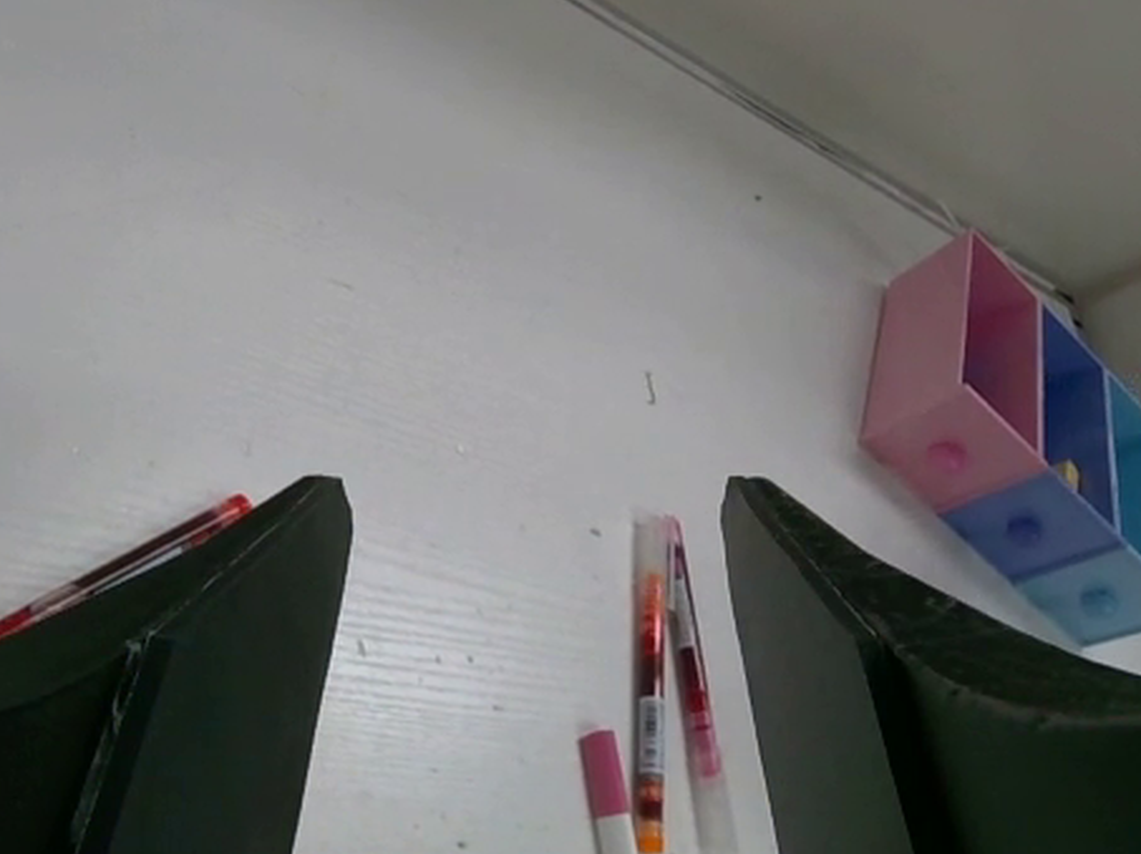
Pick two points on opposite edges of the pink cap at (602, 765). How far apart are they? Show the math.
Real size ~ 3.0 cm
Endpoints: (595, 731), (612, 815)
Size in the image = sqrt((612 - 595)**2 + (815 - 731)**2) = 86 px
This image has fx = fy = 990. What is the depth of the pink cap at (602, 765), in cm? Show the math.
Distance = focal length * real size / size in the image = 990 * 3.0 / 86 = 34.5 cm
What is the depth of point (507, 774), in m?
0.35
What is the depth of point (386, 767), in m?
0.32
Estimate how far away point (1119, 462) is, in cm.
70.7
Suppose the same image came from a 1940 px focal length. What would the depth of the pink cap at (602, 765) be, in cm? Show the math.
Distance = focal length * real size / size in the image = 1940 * 3.0 / 86 = 67.7 cm
